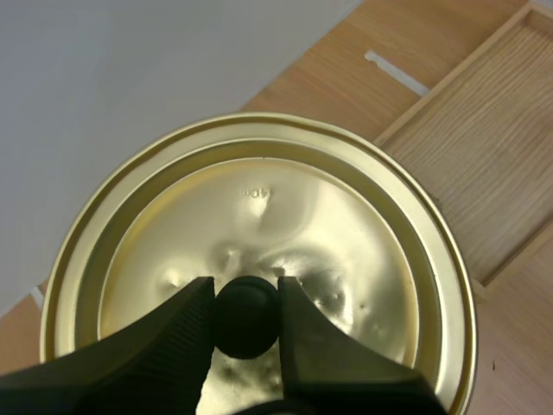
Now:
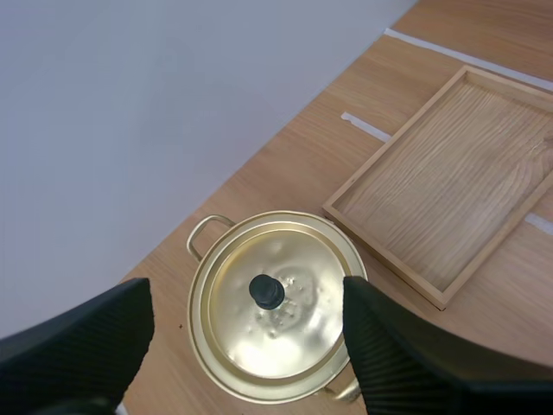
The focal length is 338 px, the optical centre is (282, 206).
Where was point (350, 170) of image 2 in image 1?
[374, 126]
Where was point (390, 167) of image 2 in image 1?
[426, 127]
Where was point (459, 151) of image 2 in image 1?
[510, 114]
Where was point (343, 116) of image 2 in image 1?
[367, 56]
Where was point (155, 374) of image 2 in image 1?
hidden
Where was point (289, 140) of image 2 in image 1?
[298, 81]
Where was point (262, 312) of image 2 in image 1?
hidden
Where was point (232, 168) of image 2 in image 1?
[228, 111]
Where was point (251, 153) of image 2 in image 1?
[252, 94]
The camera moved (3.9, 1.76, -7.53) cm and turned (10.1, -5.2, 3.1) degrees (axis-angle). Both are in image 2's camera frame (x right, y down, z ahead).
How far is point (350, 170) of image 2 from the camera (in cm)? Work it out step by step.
In image 1: (374, 126)
Lens distortion: small
Corrected for the turn = (374, 126) rotated by (-10.1, 5.2, -3.1) degrees = (402, 180)
Disparity in x = 402 - 350 = 52 px
Pixels from centre = 402 - 282 = 120 px
Depth = (focal length × move right - pixels from centre × move ahead) / disparity = (338 × 3.9 - 120 × (-7.53)) / 52 = (1318.2 - (-903.6)) / 52 = 2221.8 / 52 = 42.7 cm
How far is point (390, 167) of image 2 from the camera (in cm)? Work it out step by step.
In image 1: (426, 127)
Lens distortion: small
Corrected for the turn = (426, 127) rotated by (-10.1, 5.2, -3.1) degrees = (456, 177)
Disparity in x = 456 - 390 = 66 px
Pixels from centre = 456 - 282 = 174 px
Depth = (focal length × move right - pixels from centre × move ahead) / disparity = (338 × 3.9 - 174 × (-7.53)) / 66 = (1318.2 - (-1310.22)) / 66 = 2628.42 / 66 = 39.8 cm
